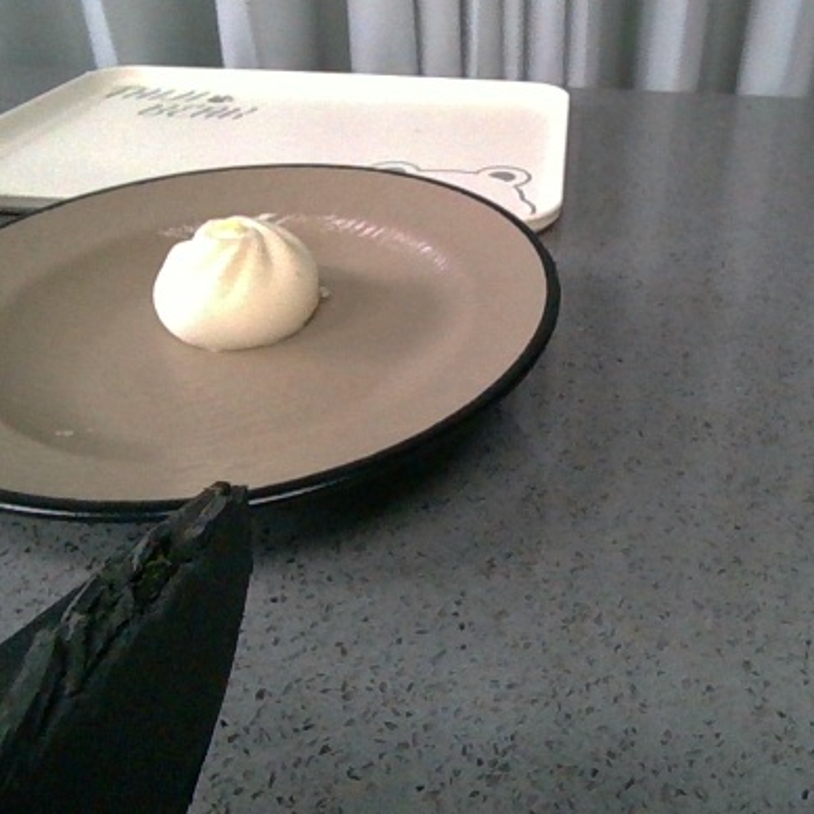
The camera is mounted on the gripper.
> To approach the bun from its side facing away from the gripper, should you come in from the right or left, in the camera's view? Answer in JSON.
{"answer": "left"}
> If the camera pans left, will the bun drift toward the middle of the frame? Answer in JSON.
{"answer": "yes"}
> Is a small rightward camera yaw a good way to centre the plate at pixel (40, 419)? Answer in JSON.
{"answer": "no"}
